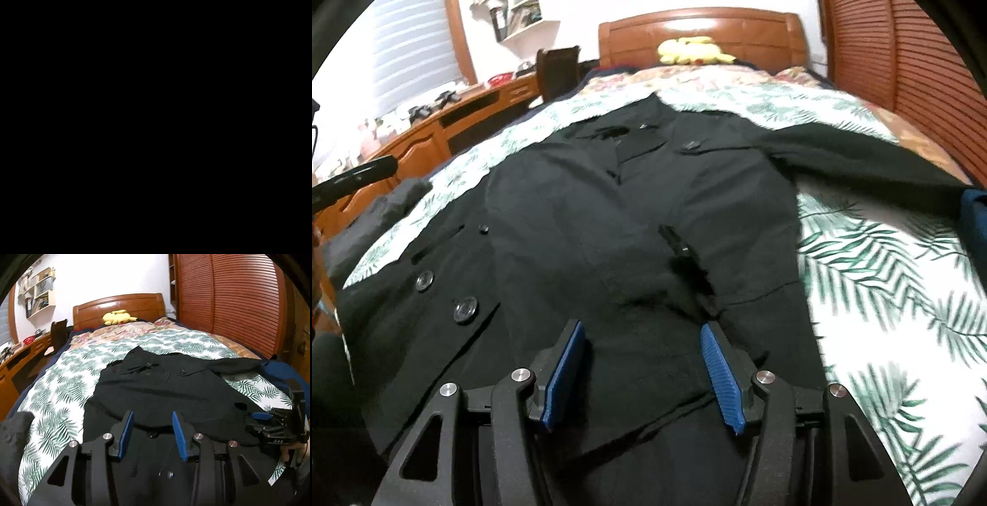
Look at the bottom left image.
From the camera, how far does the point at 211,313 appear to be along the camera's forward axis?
91.2cm

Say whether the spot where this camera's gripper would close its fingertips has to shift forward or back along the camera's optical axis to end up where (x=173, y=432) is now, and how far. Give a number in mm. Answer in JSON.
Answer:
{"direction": "forward", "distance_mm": 102}

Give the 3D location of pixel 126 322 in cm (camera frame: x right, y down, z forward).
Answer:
(-37.6, -82.5, 144.8)

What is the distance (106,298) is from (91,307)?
271mm

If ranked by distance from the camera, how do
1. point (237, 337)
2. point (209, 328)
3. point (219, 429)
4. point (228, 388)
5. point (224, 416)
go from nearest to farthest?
point (219, 429) → point (224, 416) → point (228, 388) → point (237, 337) → point (209, 328)

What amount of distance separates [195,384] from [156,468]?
0.289 metres

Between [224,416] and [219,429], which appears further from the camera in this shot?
[224,416]

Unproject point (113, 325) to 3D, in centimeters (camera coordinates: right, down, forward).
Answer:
(-52.8, -73.8, 135.5)

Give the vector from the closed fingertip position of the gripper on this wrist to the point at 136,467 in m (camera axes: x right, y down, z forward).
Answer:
(-0.030, 0.109, 0.034)

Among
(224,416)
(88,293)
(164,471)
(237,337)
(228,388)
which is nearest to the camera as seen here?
(164,471)

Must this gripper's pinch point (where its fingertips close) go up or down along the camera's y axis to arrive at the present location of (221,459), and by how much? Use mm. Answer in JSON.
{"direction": "down", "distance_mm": 20}

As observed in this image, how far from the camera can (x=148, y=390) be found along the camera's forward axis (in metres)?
0.357

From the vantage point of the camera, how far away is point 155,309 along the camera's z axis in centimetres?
163.4

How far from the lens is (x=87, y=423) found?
250 millimetres

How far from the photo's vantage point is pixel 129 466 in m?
0.166

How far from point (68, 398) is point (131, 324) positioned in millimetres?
1294

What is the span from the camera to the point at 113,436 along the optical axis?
7.5 cm

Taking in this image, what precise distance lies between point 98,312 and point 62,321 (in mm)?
607

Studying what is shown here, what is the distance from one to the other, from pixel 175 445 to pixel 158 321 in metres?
1.648

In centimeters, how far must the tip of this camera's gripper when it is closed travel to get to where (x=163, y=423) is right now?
13.9

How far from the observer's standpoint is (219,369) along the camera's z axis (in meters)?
0.404

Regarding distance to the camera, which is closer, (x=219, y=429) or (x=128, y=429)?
(x=128, y=429)

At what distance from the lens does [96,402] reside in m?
0.307

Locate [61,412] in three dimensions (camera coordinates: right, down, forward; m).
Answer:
(-0.299, 0.095, 0.286)

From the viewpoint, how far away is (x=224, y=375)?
40.8 cm

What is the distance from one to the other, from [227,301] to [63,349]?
1.571 metres

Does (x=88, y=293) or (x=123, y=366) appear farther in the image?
(x=88, y=293)
